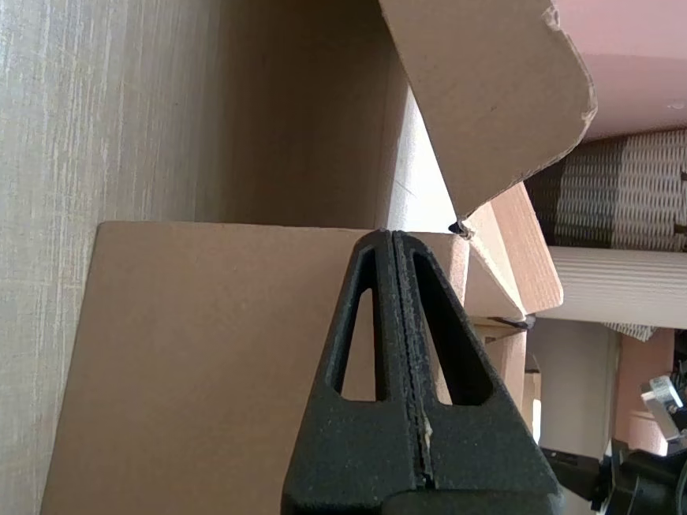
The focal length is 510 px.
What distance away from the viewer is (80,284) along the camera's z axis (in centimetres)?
16.1

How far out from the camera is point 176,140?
20.1 centimetres

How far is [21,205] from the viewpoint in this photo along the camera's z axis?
0.474 ft

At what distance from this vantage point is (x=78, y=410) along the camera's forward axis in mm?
153

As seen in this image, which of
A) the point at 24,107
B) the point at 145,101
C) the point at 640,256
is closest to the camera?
the point at 24,107

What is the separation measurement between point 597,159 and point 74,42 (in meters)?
0.85

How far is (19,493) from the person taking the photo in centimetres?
14.4

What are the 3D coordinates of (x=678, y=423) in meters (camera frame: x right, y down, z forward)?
(0.295, 0.146, 0.440)

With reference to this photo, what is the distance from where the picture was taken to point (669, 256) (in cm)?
76.0

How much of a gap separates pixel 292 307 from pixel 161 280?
0.140 feet

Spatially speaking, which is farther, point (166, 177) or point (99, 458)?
point (166, 177)

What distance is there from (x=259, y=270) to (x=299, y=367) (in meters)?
0.03

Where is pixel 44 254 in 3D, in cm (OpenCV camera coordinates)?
(-8.9, -0.1, 15.2)

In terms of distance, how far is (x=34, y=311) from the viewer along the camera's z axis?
14.8 centimetres

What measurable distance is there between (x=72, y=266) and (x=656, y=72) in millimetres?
797

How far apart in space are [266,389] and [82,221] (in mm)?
82

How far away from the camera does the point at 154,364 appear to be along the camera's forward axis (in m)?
0.15

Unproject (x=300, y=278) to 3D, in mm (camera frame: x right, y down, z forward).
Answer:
(-12, 6, 148)

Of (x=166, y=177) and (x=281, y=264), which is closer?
(x=281, y=264)

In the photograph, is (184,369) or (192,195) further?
(192,195)

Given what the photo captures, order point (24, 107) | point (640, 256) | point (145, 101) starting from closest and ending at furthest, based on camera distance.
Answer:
point (24, 107)
point (145, 101)
point (640, 256)

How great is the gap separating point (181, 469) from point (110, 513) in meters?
0.03

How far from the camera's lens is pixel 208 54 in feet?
0.71
